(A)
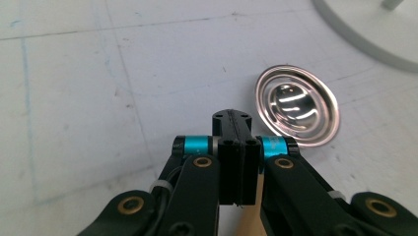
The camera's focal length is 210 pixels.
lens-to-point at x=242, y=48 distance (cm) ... 21.0
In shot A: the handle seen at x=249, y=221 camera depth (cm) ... 12.3
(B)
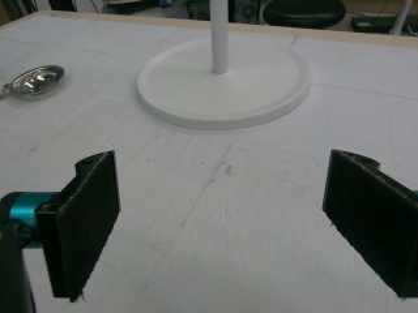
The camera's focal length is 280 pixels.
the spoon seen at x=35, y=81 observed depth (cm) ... 36.9
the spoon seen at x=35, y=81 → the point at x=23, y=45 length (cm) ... 19.6
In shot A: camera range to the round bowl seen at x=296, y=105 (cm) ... 18.4
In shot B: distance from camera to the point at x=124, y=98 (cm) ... 33.7
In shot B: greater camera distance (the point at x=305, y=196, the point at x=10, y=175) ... point at x=10, y=175
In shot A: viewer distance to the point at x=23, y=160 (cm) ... 12.5
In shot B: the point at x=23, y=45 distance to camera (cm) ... 49.9
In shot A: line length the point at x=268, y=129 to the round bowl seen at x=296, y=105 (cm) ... 3.8
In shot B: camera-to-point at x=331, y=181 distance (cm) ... 10.1
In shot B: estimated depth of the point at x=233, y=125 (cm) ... 27.8
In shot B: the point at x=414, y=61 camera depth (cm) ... 35.2
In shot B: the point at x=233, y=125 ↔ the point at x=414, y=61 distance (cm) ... 24.9
